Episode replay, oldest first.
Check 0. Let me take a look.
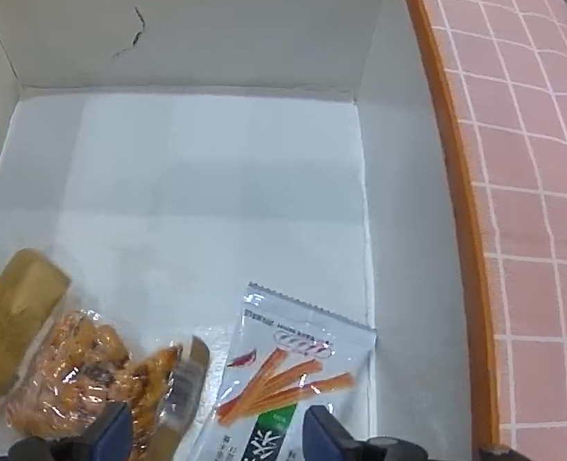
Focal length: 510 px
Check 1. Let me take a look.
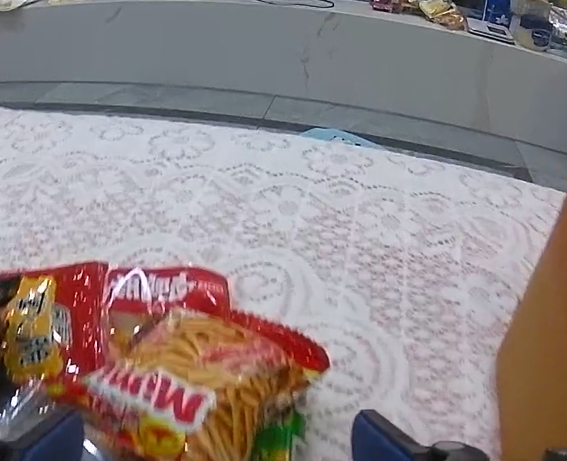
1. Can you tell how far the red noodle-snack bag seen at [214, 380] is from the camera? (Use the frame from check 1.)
Approximately 17.9 cm.
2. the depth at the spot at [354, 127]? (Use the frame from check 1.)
Approximately 147.3 cm.
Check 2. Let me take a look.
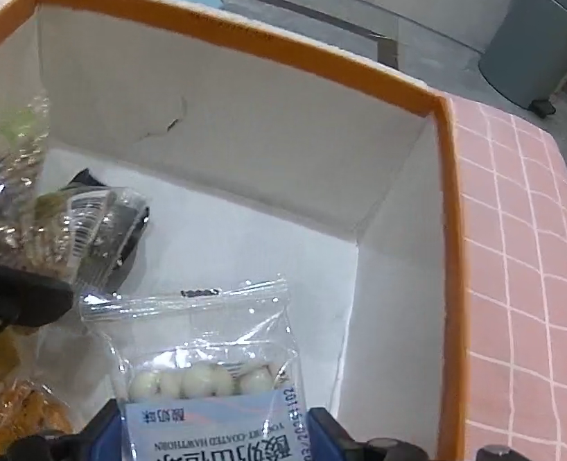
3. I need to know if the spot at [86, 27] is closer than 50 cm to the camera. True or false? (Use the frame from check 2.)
True.
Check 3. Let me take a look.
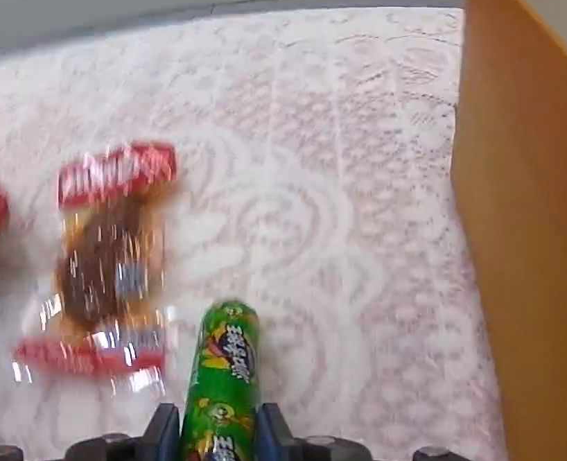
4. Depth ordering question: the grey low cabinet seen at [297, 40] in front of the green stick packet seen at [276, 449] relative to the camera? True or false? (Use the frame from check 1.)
False.
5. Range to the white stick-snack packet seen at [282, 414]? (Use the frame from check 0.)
Approximately 21.0 cm.
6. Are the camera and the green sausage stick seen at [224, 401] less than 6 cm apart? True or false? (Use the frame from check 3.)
False.
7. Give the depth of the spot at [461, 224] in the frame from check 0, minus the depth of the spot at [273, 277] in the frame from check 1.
-15.9 cm.
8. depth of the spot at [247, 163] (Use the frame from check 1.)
Approximately 42.2 cm.
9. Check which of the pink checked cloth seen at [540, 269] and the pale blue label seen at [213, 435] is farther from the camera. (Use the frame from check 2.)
The pink checked cloth.
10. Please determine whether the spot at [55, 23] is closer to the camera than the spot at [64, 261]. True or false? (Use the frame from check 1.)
False.
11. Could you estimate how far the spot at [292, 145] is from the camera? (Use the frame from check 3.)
Approximately 28.0 cm.
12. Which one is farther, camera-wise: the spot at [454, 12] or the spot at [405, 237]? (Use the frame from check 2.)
The spot at [454, 12].
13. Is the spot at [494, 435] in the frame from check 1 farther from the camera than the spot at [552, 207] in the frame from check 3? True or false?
True.
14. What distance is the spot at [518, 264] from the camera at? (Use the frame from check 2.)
Approximately 36.1 cm.
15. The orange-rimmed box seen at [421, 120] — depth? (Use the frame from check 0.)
Approximately 18.7 cm.
